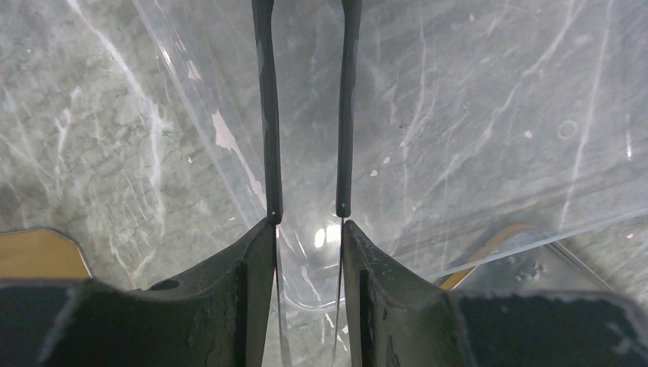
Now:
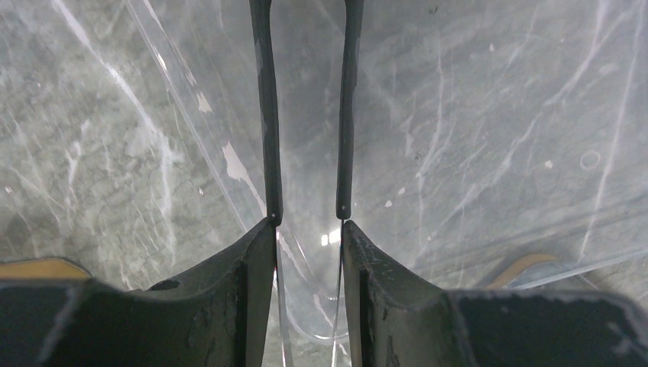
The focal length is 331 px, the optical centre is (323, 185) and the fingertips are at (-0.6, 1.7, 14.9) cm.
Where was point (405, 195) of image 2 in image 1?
[390, 165]
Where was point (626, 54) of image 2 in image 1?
[599, 26]
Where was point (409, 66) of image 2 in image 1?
[392, 36]
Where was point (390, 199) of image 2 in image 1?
[375, 169]
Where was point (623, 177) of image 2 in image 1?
[599, 147]
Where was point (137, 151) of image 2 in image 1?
[127, 118]
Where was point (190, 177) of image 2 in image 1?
[179, 145]
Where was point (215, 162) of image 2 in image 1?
[205, 131]
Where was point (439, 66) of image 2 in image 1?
[421, 35]
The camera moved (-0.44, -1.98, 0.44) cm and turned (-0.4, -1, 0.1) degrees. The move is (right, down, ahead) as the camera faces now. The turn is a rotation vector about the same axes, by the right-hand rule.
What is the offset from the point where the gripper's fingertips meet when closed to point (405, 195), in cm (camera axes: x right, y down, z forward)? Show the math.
In image 1: (390, 165)
Lens distortion: small
Without the rotation = (390, 165) rotated by (0.4, 1, -0.1) degrees = (396, 162)
Parallax in y = 162 - 195 = -33 px
Pixels from centre = 162 - 185 = -23 px
Depth = (focal length * move down - pixels from centre * move ahead) / parallax = (331 * (-1.98) - (-23) * 0.44) / (-33) = (-655.38 - (-10.12)) / (-33) = -645.26 / (-33) = 19.6 cm
Right of the camera = (x - centre x) * depth / focal length = (405 - 323) * 19.6 / 331 = 4.9 cm
Down from the camera = (y - centre y) * depth / focal length = (195 - 185) * 19.6 / 331 = 0.6 cm
From the fingertips = (right, down, depth) - fingertips = (4.9, 0.6, 19.6) - (-0.6, 1.7, 14.9) = (5.5, -1.1, 4.7) cm
Would closing now pinch that exact spot? no
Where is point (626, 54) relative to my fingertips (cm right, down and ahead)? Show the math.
In image 1: (599, 26)
Lens distortion: small
Without the rotation = (599, 26) rotated by (0.4, 1, -0.1) degrees = (610, 20)
Parallax in y = 20 - 54 = -34 px
Pixels from centre = 20 - 185 = -165 px
Depth = (focal length * move down - pixels from centre * move ahead) / parallax = (331 * (-1.98) - (-165) * 0.44) / (-34) = (-655.38 - (-72.6)) / (-34) = -582.78 / (-34) = 17.1 cm
Right of the camera ~ 15.9 cm
Down from the camera ~ -6.8 cm
From the fingertips = (right, down, depth) - fingertips = (15.9, -6.8, 17.1) - (-0.6, 1.7, 14.9) = (16.5, -8.5, 2.2) cm
Would closing now pinch that exact spot? no
